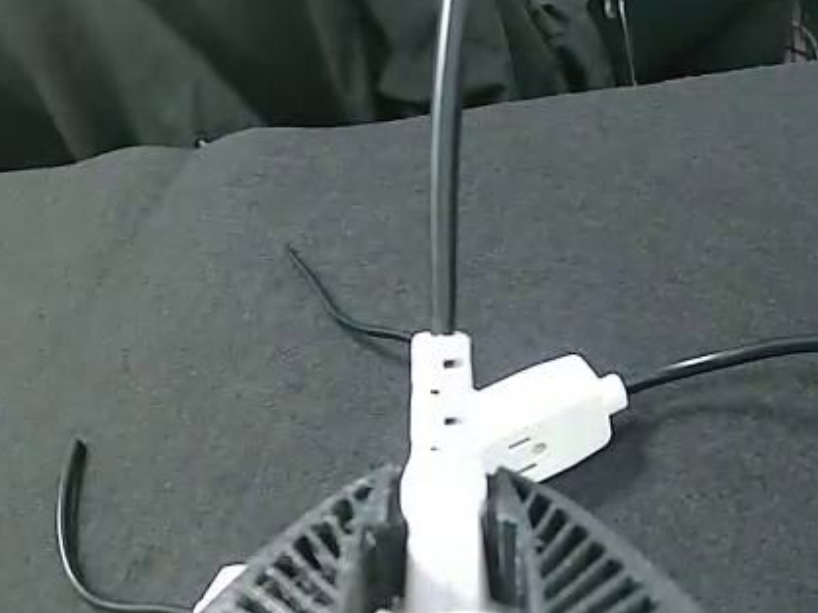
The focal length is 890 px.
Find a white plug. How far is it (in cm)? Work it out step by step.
Pixel: (539, 422)
Endpoints: (527, 368), (571, 466)
Span in the image = √((571 − 527)² + (466 − 368)²) = 107 px
True span ≈ 3.1 cm
Depth = focal length × true span ÷ span in the image = 890 × 3.1 ÷ 107 = 25.8 cm
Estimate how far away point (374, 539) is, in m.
0.116
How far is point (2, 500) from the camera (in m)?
0.322
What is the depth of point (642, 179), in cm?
35.3
